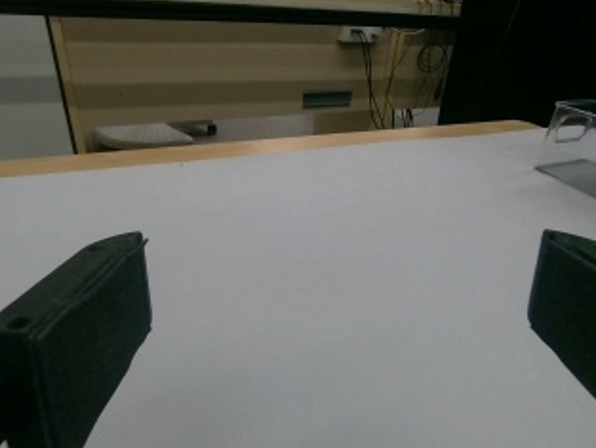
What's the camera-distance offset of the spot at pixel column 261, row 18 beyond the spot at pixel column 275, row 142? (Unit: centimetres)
53.0
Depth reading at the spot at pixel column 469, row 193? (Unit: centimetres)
39.0
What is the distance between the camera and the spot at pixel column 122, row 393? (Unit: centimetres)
18.1
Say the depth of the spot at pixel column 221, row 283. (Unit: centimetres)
25.2
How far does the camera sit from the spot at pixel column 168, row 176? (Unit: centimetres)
37.4
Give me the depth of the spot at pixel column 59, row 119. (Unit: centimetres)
123.9
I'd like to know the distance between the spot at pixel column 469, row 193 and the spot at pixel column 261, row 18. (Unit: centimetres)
87.1
